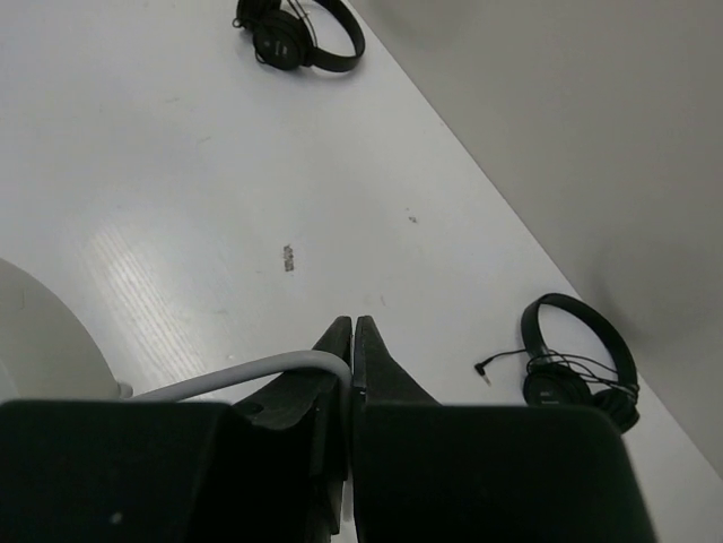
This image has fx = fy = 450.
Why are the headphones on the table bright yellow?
They aren't yellow; the headphones are black.
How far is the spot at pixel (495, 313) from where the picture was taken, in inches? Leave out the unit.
21.3
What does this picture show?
A dark gripper holds a light grey cord or handle over a white surface with two pairs of black headphones on it.
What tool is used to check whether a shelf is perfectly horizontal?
A spirit level
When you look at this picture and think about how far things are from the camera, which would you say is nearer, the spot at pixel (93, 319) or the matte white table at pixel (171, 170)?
spot at pixel (93, 319)
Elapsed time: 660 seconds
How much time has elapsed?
660 seconds have elapsed.
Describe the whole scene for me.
The view looks down on a white tabletop with a few scuff marks and a patch of reflected light, next to a plain pale wall or surface. Two pairs of black headphones lie near the table's edge, one at the top and one at the right. A dark gripper reaches in from the bottom with a light grey curved piece between its jaws, and a rounded whitish object is partly visible at the left.
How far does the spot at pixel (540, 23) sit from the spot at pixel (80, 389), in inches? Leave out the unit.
20.2
